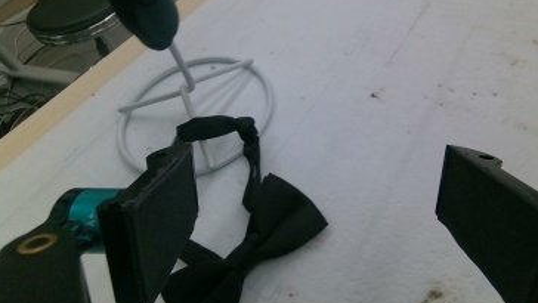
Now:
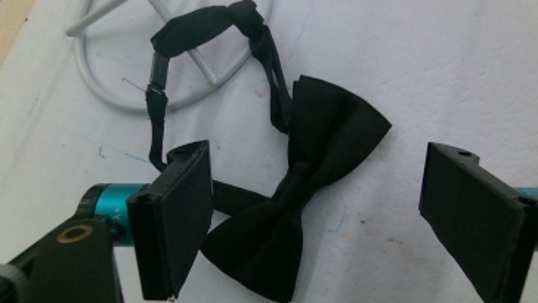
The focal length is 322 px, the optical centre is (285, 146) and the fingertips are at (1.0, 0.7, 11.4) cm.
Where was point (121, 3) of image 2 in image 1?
[164, 100]
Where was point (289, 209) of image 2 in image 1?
[236, 268]
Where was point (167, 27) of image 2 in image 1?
[190, 122]
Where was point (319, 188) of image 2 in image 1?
[264, 260]
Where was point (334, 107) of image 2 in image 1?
[289, 200]
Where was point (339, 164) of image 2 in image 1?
[282, 243]
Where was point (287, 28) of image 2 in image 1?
[273, 142]
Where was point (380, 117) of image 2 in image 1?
[320, 215]
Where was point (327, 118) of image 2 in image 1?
[281, 207]
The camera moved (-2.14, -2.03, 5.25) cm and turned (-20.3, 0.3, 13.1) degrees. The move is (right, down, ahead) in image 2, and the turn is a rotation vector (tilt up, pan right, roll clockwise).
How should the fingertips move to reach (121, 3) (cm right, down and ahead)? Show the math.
In image 1: (164, 100)
Lens distortion: small
Without the rotation = (164, 100) rotated by (20.3, -0.3, -13.1) degrees = (127, 7)
Shift in x = 127 − 121 = 6 px, too small to triangulate
Estimated depth ≈ 19.4 cm
Right of the camera = (x − centre x) × depth ÷ focal length = (121 − 285) × 19.4 ÷ 322 = -9.9 cm
Down from the camera = (y − centre y) × depth ÷ focal length = (3 − 146) × 19.4 ÷ 322 = -8.6 cm
From the fingertips = (right, down, depth) − fingertips = (-9.9, -8.6, 19.4) − (1.0, 0.7, 11.4) = (-10.9, -9.3, 8.0) cm
Between the fingers? no
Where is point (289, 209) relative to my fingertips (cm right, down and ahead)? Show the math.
In image 1: (236, 268)
Lens distortion: small
Without the rotation = (236, 268) rotated by (20.3, -0.3, -13.1) degrees = (252, 157)
Shift in y = 157 − 209 = -52 px
Pixels from centre = 157 − 146 = 11 px
Depth = (focal length × move down − pixels from centre × move ahead) ÷ shift = (322 × (-2.03) − 11 × 5.25) ÷ (-52) = (-653.66 − 57.75) ÷ (-52) = -711.41 ÷ (-52) = 13.7 cm
Right of the camera = (x − centre x) × depth ÷ focal length = (289 − 285) × 13.7 ÷ 322 = 0.2 cm
Down from the camera = (y − centre y) × depth ÷ focal length = (209 − 146) × 13.7 ÷ 322 = 2.7 cm
From the fingertips = (right, down, depth) − fingertips = (0.2, 2.7, 13.7) − (1.0, 0.7, 11.4) = (-0.8, 2.0, 2.3) cm
Between the fingers? no
